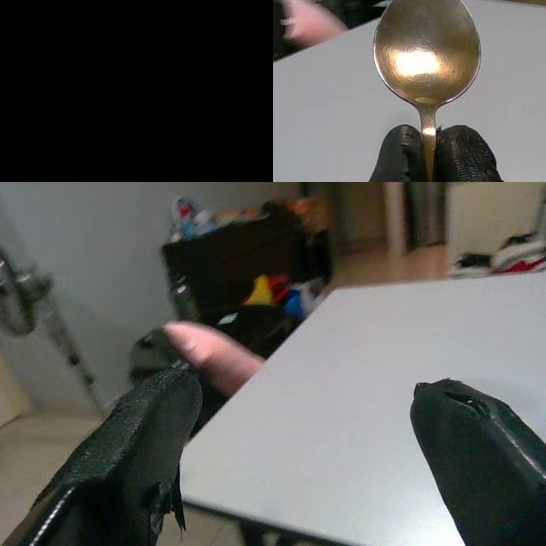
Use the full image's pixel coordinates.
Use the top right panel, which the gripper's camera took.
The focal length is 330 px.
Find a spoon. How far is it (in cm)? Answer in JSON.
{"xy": [427, 43], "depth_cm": 12.3}
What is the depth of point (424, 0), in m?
0.125
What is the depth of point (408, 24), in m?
0.124
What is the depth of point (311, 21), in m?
0.907
